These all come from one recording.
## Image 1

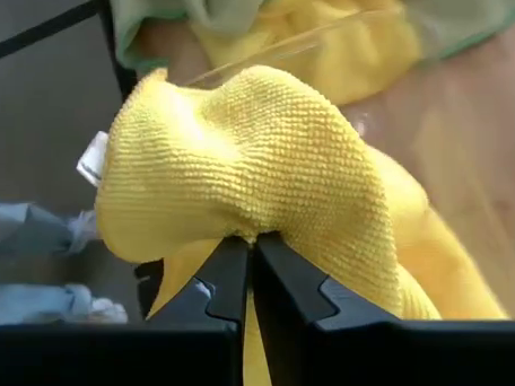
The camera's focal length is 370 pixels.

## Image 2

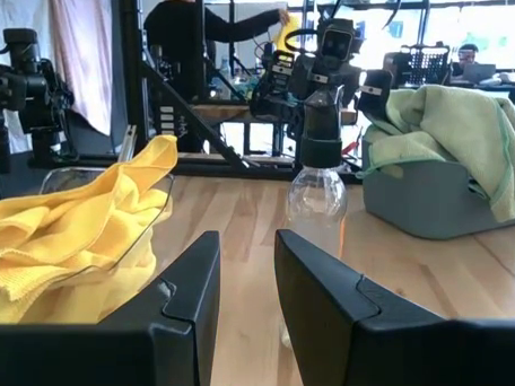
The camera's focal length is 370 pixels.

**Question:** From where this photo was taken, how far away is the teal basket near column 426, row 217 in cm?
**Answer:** 53.1

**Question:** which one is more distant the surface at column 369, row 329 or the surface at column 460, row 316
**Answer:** surface at column 460, row 316

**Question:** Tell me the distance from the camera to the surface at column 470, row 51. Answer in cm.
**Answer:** 379.6

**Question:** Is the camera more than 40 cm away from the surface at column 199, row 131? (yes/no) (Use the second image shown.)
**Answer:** yes

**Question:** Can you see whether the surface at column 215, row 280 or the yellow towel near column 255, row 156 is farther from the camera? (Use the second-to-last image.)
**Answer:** yellow towel near column 255, row 156

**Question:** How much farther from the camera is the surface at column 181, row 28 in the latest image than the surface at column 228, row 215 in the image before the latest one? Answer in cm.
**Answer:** 182.2

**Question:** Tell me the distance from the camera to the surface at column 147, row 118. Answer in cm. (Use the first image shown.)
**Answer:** 11.0

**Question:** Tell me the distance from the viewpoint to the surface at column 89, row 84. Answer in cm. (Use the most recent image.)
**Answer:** 330.1

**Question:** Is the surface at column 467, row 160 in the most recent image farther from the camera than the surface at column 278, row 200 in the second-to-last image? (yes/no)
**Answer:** yes

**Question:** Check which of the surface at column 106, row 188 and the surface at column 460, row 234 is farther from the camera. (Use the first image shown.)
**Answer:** surface at column 460, row 234

